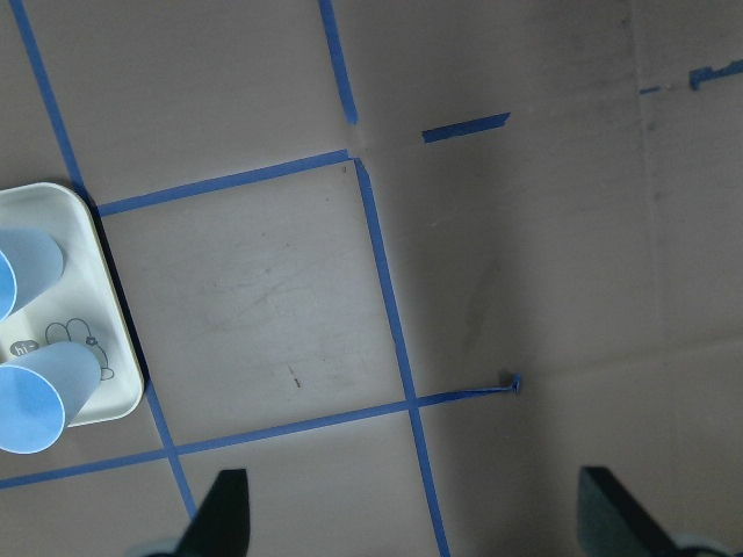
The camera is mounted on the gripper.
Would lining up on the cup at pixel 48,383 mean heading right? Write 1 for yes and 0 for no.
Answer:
0
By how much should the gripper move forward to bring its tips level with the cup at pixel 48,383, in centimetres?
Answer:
24.9 centimetres
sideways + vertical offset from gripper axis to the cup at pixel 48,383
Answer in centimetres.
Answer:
left 26.4 centimetres / down 4.8 centimetres
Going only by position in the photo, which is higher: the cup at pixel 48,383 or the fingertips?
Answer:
the cup at pixel 48,383
